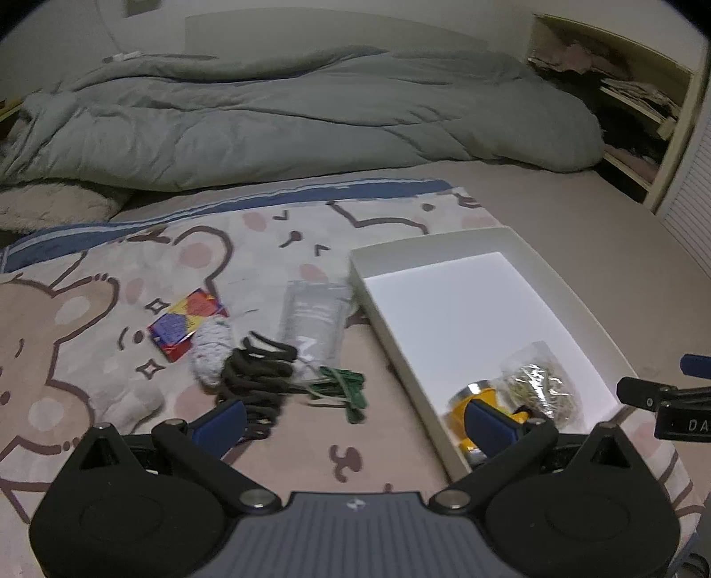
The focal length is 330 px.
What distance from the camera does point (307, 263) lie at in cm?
45.8

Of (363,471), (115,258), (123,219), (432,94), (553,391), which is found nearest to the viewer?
(363,471)

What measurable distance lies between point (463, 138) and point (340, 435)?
793 millimetres

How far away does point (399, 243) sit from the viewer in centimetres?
42.8

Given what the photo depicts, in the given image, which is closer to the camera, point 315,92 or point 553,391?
point 553,391

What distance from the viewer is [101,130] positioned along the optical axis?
42.4cm

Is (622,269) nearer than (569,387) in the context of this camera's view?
No

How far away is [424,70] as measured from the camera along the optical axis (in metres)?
0.810

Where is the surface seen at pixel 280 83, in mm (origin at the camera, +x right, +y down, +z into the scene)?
(-187, -602, 658)

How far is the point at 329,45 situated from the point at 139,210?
0.790 m

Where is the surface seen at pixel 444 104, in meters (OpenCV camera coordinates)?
(0.232, -0.566, 0.698)

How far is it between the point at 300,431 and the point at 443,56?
1184mm

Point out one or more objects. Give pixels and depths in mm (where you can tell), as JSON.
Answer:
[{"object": "white cardboard tray", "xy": [391, 307]}, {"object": "mat", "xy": [111, 311], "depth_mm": 368}, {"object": "dark coiled hair ties", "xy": [260, 374]}, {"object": "duvet", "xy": [311, 120], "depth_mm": 621}]

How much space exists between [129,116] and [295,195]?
0.430m

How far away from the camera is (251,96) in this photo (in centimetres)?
60.9

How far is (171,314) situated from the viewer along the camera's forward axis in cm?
36.6

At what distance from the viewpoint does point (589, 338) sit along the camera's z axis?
1.224 feet

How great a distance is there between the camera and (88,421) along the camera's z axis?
0.263 meters
